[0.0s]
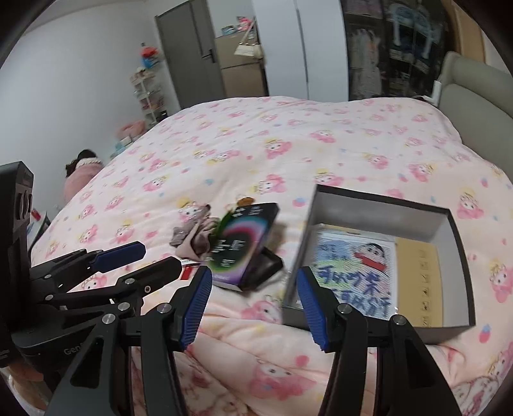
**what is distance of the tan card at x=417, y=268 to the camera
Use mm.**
266 mm

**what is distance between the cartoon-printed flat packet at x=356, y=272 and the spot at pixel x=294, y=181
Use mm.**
294 mm

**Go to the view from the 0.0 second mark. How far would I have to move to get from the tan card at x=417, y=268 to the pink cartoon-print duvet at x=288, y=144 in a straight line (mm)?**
503 mm

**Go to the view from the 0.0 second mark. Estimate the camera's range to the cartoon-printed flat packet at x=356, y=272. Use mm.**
279 mm

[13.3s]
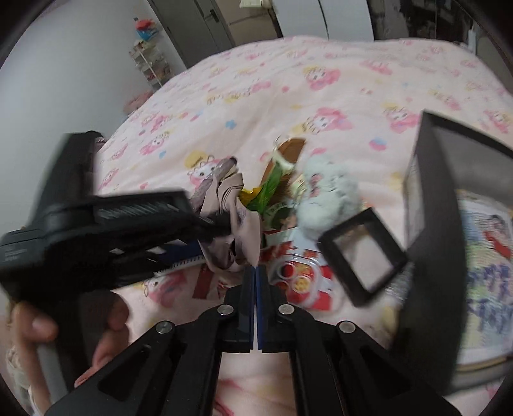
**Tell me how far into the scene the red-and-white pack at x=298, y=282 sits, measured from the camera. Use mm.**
170 mm

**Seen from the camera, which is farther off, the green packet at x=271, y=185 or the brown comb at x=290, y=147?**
the brown comb

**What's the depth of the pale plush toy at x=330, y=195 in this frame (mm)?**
176 mm

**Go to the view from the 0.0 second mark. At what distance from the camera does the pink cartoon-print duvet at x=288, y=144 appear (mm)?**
594 mm

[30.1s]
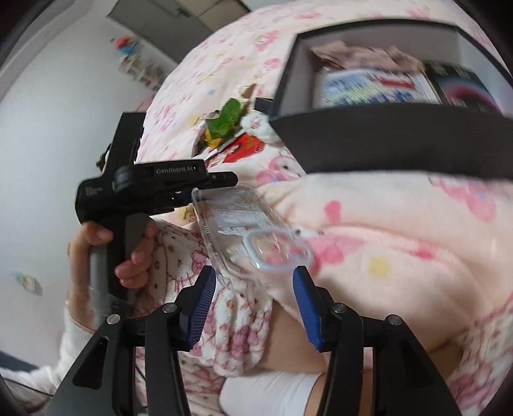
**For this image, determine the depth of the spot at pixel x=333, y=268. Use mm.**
141 mm

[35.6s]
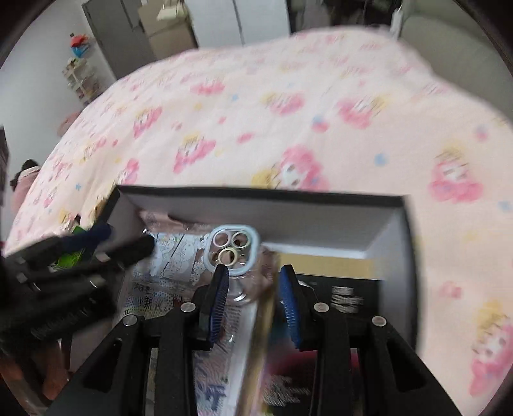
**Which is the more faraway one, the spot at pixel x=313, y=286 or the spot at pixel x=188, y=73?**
the spot at pixel x=188, y=73

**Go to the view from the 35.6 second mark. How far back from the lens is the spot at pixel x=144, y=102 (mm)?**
467 mm

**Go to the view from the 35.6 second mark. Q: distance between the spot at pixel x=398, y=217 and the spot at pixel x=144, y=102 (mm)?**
675 mm

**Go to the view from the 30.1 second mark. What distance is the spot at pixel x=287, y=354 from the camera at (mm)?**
146 mm

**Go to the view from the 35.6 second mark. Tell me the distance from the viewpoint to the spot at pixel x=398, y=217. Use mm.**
132 mm

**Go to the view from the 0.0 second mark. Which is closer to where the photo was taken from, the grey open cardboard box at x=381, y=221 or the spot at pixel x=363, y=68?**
the grey open cardboard box at x=381, y=221

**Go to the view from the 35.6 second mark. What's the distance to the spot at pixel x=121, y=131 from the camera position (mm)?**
382 mm

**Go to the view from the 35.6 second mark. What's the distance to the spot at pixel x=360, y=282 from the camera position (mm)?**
156 mm

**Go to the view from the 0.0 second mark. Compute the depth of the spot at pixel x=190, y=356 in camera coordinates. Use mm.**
226 mm

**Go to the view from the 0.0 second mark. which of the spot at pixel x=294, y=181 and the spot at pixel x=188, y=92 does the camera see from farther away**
the spot at pixel x=188, y=92

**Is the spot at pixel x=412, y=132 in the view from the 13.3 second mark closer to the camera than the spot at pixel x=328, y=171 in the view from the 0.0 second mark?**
yes

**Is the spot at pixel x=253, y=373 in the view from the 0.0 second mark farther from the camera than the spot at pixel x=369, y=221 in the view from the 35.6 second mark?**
yes

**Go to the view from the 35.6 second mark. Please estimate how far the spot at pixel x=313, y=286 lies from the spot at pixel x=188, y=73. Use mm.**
705 mm

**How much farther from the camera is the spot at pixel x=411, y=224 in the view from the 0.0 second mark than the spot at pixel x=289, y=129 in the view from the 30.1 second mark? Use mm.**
150 mm

